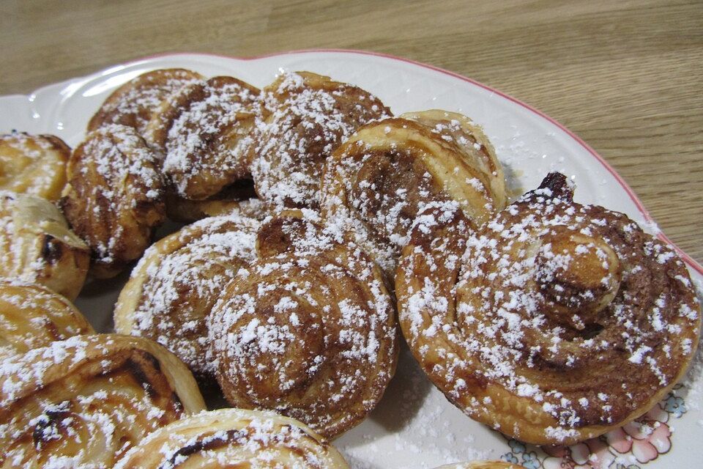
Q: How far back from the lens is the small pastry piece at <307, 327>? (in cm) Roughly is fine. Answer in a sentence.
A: The small pastry piece at <307, 327> is at a depth of 20 centimeters.
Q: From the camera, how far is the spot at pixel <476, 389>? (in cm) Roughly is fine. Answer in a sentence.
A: The camera is separated from the spot at pixel <476, 389> by 20 centimeters.
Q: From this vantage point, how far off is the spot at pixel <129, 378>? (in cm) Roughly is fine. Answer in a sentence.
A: The spot at pixel <129, 378> lies at roughly 20 centimeters from the camera.
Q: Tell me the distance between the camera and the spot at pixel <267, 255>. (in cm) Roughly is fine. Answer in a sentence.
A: The z-distance from the camera to the spot at pixel <267, 255> is 22 centimeters.
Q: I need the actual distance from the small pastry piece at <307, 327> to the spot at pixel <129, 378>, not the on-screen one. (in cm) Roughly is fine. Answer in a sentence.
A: The vector from the small pastry piece at <307, 327> to the spot at pixel <129, 378> has a length of 5 centimeters.
